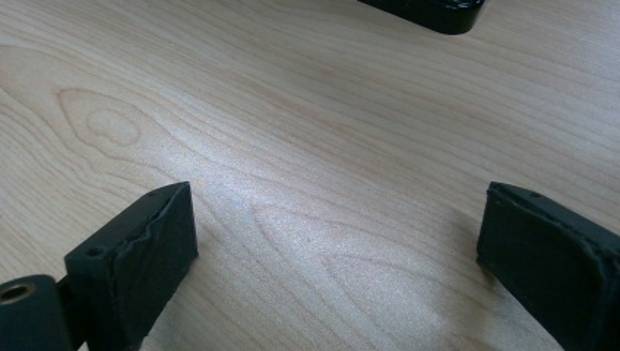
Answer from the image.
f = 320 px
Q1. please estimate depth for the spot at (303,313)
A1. I'd estimate 8.9 centimetres.

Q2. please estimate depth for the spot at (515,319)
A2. I'd estimate 8.8 centimetres.

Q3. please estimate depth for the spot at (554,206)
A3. I'd estimate 7.0 centimetres.

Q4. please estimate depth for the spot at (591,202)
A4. I'd estimate 10.4 centimetres.

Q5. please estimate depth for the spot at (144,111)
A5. I'd estimate 12.4 centimetres.

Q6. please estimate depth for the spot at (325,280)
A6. I'd estimate 9.3 centimetres.

